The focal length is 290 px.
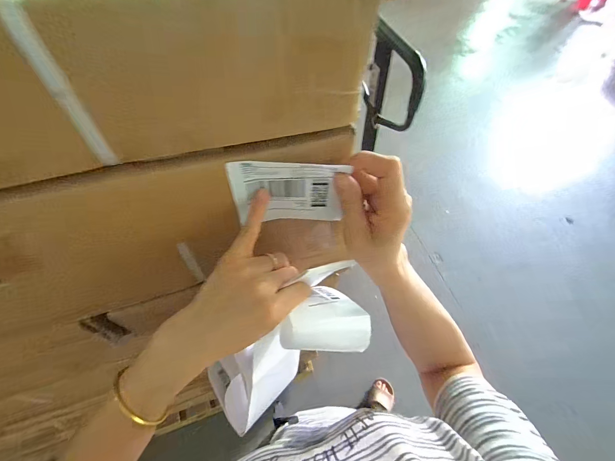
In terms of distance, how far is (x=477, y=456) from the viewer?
0.779 feet

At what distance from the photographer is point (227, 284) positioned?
0.812 feet

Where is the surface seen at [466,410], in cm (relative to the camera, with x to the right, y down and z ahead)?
(16.1, 18.2, 29.3)

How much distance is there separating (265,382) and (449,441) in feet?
0.630

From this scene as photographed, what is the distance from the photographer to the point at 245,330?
0.250m

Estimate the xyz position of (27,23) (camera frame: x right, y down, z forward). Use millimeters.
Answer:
(-131, -97, 135)

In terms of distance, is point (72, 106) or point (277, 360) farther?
point (277, 360)

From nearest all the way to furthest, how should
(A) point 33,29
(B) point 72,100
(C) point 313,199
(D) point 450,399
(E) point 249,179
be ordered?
1. (A) point 33,29
2. (B) point 72,100
3. (E) point 249,179
4. (C) point 313,199
5. (D) point 450,399

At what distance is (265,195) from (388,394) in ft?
4.330

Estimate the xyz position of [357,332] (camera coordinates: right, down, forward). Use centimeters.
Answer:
(5.4, 10.9, 30.9)

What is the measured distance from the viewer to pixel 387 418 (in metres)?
0.297

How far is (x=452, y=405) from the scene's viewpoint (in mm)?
308

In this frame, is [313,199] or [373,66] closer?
[313,199]

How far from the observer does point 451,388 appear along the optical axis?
1.070 feet

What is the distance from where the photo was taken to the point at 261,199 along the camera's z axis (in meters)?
0.252

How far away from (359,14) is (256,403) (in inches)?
14.70

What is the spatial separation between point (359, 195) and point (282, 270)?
9.9 cm

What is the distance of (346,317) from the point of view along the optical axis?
1.009 ft

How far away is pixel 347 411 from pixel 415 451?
311 millimetres

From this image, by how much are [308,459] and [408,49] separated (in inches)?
30.67

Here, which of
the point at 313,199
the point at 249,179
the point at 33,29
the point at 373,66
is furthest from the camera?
the point at 373,66

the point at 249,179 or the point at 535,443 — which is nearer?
the point at 249,179

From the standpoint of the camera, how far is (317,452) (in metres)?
0.275
